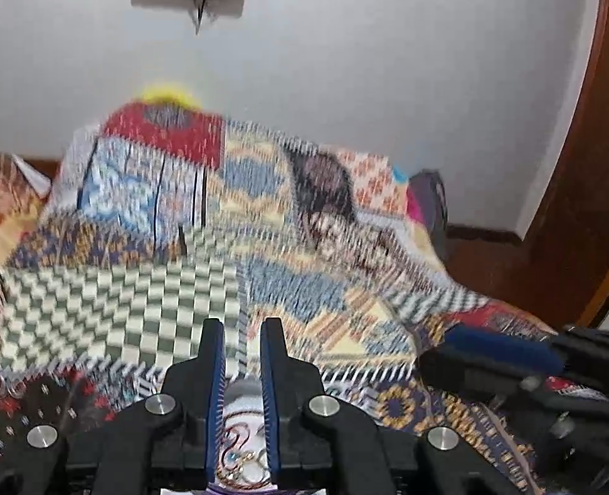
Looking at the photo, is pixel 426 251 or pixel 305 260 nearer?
pixel 305 260

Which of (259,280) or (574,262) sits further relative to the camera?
(574,262)

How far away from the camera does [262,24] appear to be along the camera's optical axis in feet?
4.118

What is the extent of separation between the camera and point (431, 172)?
1.705 meters

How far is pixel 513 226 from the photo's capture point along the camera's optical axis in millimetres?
2201

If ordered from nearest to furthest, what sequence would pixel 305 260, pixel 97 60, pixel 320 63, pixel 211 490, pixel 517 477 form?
pixel 211 490 < pixel 517 477 < pixel 305 260 < pixel 97 60 < pixel 320 63

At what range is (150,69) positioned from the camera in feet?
4.092

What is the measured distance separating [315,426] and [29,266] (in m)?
0.486

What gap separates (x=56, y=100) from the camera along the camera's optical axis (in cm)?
119.6

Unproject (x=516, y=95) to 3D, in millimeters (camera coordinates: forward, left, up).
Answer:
(1667, -1124, 753)

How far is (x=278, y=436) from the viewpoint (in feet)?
0.241

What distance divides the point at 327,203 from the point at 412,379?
46.2 centimetres

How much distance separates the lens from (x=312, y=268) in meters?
0.489

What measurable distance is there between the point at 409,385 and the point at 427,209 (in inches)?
54.06

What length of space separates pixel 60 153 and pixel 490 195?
2169 millimetres

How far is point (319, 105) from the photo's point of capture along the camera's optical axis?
1.503 m

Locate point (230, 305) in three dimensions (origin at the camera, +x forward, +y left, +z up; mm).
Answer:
(354, 68, -55)

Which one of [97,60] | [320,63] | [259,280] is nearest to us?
[259,280]

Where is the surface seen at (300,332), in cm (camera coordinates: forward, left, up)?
(35.7, 0.2, -7.9)

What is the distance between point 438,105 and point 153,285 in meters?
1.625

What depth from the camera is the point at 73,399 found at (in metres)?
0.242

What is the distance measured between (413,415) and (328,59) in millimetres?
1385

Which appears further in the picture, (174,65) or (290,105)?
(290,105)
